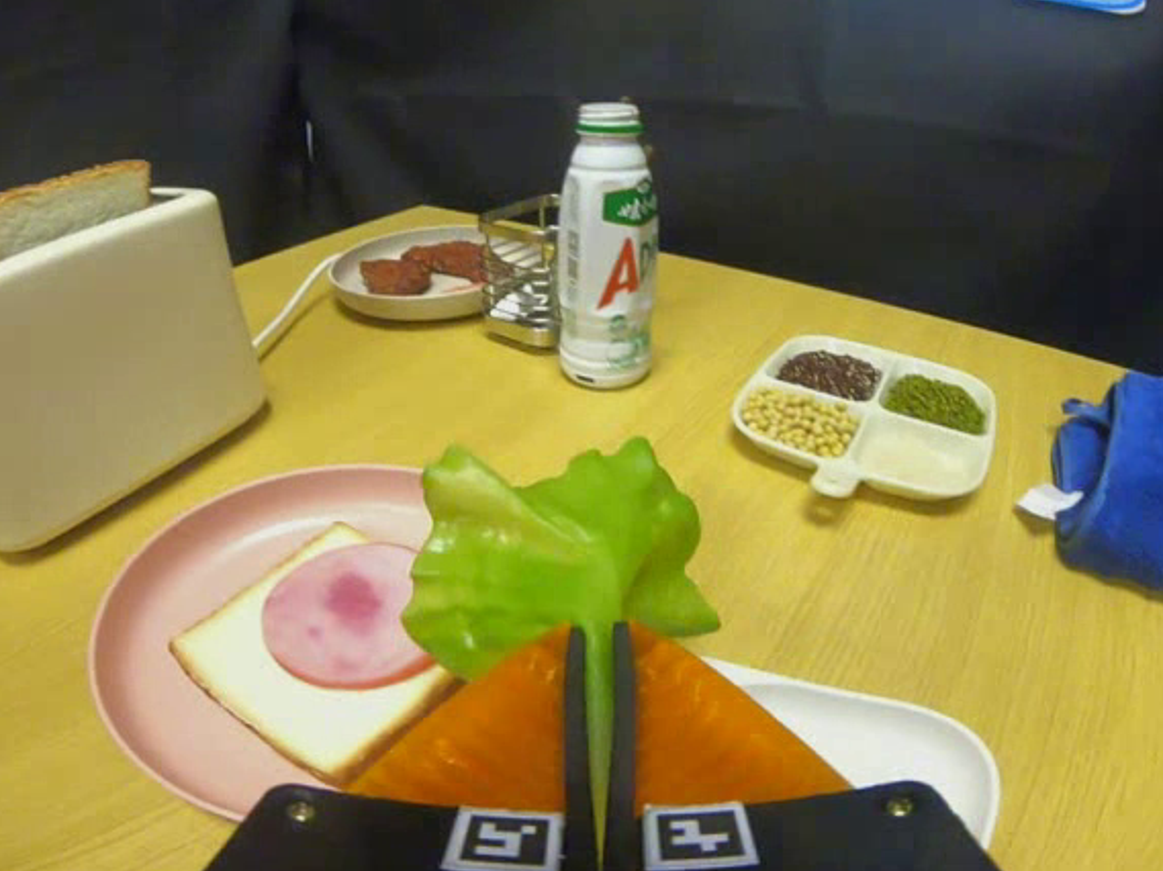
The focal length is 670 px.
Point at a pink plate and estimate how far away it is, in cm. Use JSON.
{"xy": [178, 577], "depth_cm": 24.7}
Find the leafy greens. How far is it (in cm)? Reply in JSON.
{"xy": [550, 553], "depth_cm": 16.5}
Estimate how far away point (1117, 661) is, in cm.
21.1
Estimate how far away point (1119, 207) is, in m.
0.499
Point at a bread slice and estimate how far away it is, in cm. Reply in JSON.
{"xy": [60, 207], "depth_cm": 24.9}
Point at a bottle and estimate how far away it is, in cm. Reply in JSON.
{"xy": [608, 250], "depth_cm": 39.9}
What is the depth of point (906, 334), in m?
0.530
